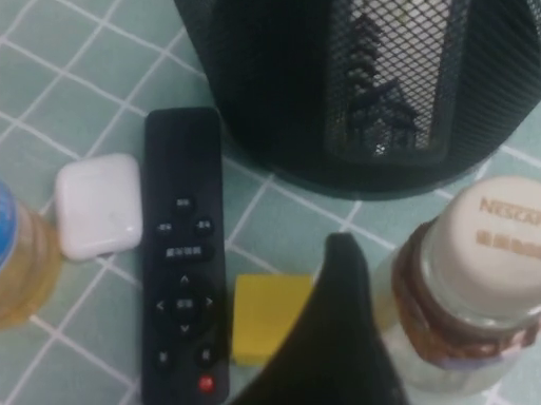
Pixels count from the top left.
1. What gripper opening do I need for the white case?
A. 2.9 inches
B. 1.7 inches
B.
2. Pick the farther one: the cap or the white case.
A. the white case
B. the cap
A.
